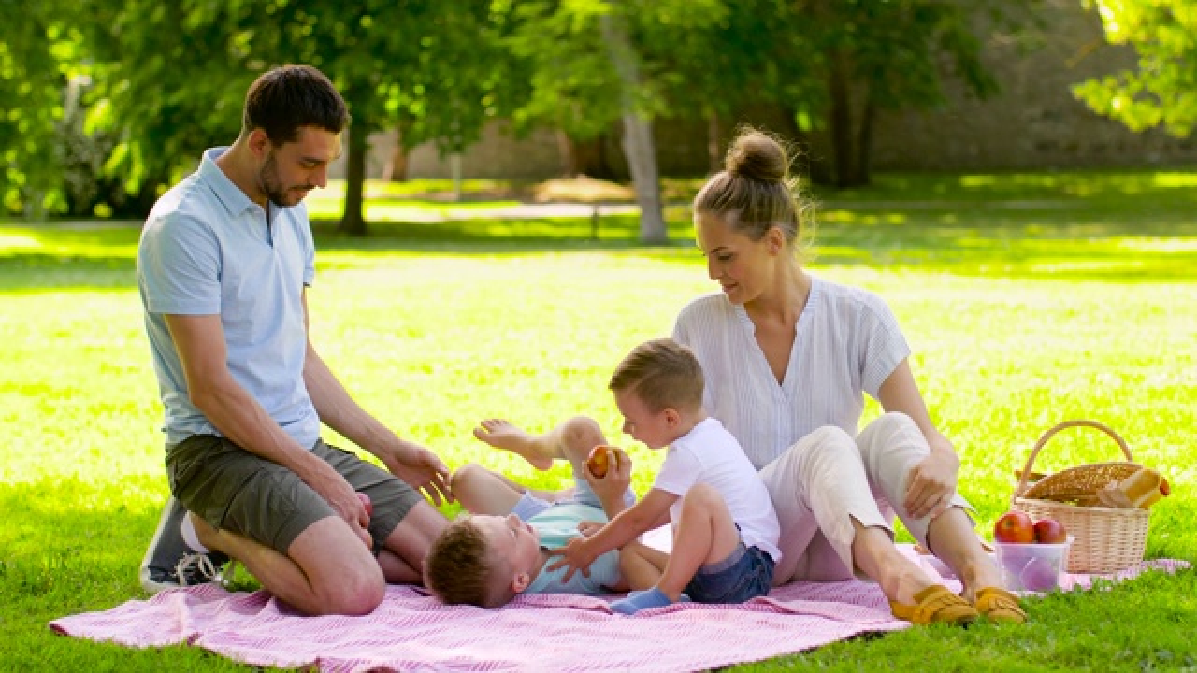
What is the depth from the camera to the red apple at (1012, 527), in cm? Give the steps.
Opposite edges: (993, 527), (1034, 527)
Actual size across the line of sight ≈ 11.5 cm
Apparent size = 1034 − 993 = 41 px
Focal length ≈ 1860 px
Depth = focal length × actual size / apparent size = 1860 × 11.5 / 41 = 521.7 cm
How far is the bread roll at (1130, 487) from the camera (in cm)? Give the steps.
Opposite edges: (1102, 504), (1163, 476)
Actual size across the line of sight ≈ 19.9 cm
Apparent size = √((1163 − 1102)² + (504 − 476)²) = 67 px
Depth = focal length × actual size / apparent size = 1860 × 19.9 / 67 = 552.4 cm
